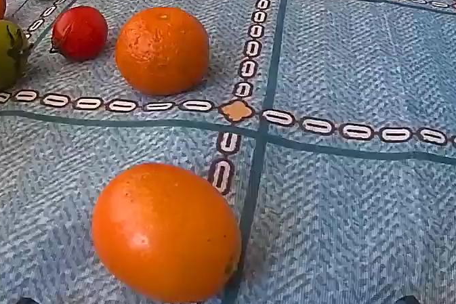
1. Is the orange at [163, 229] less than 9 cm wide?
Yes.
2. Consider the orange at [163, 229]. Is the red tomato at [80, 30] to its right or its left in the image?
Left.
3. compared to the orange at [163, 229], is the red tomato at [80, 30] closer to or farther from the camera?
Farther.
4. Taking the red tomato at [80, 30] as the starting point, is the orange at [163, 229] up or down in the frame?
Down.
